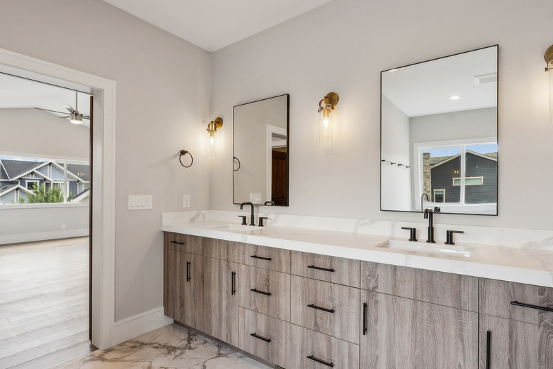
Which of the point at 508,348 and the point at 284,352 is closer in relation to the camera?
the point at 508,348

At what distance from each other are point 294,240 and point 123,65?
1.99 metres

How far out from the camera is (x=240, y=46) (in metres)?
3.11

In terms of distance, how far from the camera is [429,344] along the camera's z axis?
4.80 ft

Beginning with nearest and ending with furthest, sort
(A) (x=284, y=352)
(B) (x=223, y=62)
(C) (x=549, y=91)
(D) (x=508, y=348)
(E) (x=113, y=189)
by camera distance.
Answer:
1. (D) (x=508, y=348)
2. (C) (x=549, y=91)
3. (A) (x=284, y=352)
4. (E) (x=113, y=189)
5. (B) (x=223, y=62)

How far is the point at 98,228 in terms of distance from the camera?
2483mm

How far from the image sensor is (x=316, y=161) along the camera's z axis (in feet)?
8.42

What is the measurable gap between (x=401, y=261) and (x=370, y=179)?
85 cm

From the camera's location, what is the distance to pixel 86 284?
4091mm

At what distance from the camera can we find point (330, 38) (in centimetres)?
250

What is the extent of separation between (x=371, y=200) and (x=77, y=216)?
8.34 meters

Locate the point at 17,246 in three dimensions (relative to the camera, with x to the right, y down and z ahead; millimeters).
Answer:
(-5518, 1331, 6764)

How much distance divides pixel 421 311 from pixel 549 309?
1.55 ft

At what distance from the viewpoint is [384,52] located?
2.25 m

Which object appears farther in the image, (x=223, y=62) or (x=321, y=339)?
(x=223, y=62)

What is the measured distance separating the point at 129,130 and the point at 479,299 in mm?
2613

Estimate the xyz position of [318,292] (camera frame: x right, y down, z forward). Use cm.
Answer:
(25, 63, 185)

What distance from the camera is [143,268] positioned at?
2.74m

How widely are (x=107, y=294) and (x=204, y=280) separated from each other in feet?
2.51

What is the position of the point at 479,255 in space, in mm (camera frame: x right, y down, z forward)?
(984, 346, 1533)

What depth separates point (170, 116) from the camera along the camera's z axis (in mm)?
2959

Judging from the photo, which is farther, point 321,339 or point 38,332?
point 38,332

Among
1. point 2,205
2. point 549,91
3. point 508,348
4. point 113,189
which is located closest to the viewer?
point 508,348
